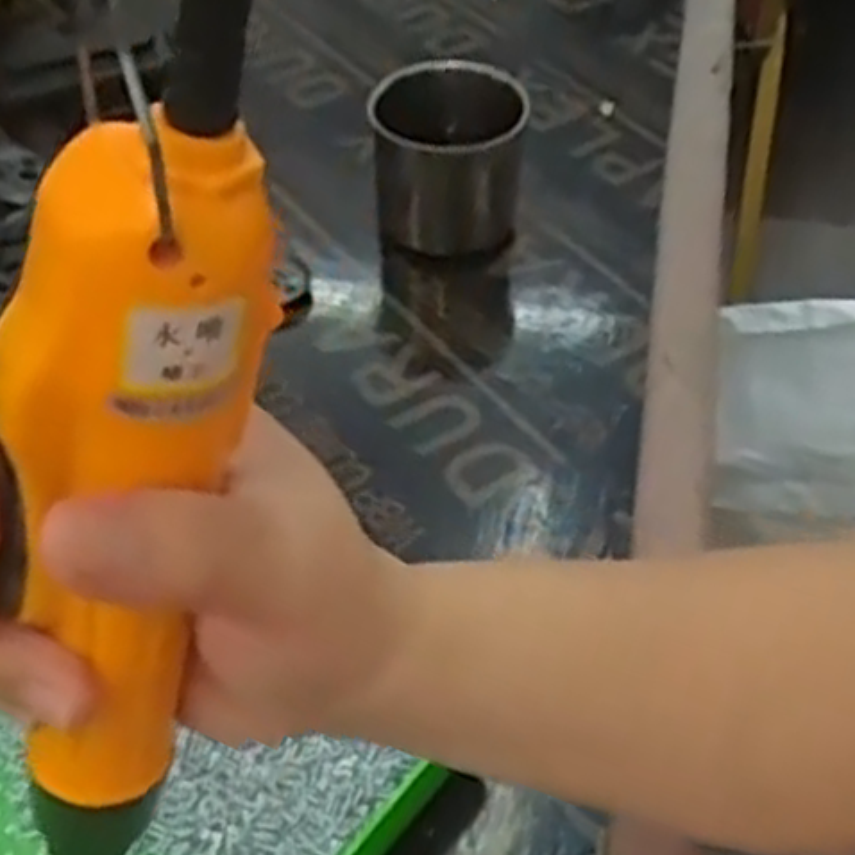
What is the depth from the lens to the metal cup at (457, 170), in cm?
60.8
